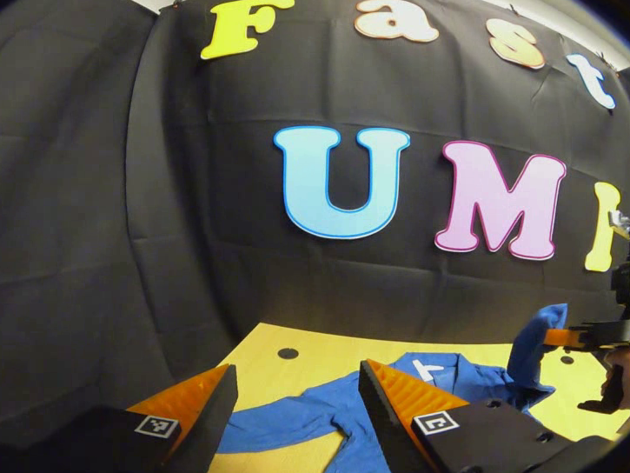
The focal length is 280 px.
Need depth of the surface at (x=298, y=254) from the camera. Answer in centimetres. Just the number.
74.6
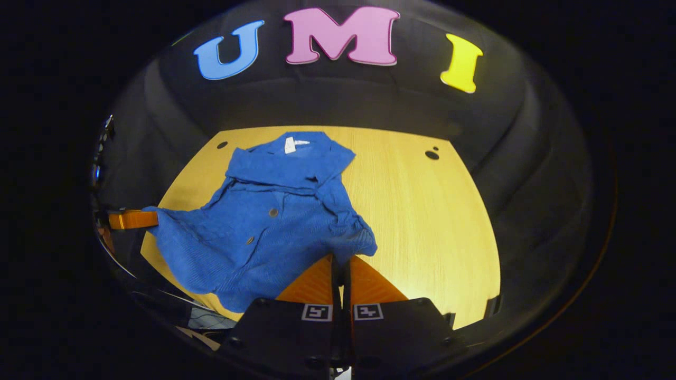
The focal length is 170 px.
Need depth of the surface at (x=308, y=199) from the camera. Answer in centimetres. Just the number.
38.5
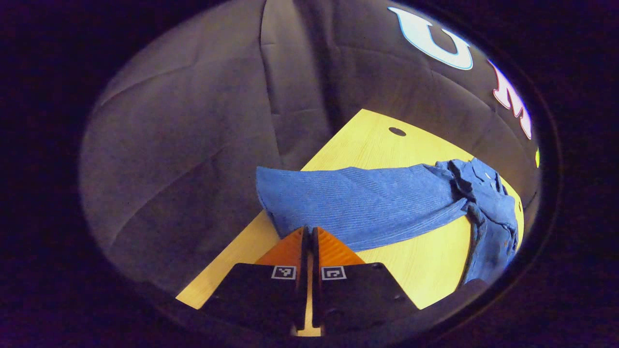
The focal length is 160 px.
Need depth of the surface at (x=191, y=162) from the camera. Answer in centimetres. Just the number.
36.9
